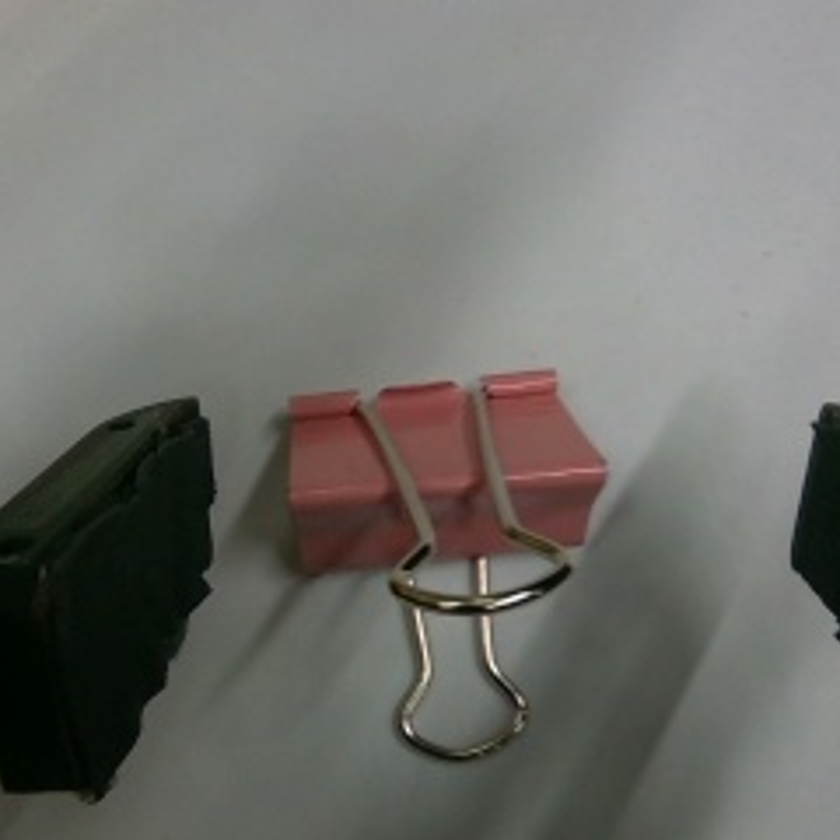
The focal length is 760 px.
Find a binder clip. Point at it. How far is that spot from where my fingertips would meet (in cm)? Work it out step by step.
Where the fingertips would meet: at (498, 471), depth ~ 11.4 cm
Binder clip: at (435, 470), depth ~ 9.7 cm
Ahead = object depth - fingertip depth = 9.7 - 11.4 = -1.7 cm
Right of the fingertips ~ -0.9 cm
Down from the fingertips ~ -0.1 cm
Straight-line distance = sqrt(ahead**2 + right**2 + down**2) = sqrt((-1.7)**2 + (-0.9)**2 + (-0.1)**2) = 1.9 cm
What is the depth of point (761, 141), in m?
0.14
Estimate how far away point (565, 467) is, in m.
0.10
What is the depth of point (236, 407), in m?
0.12
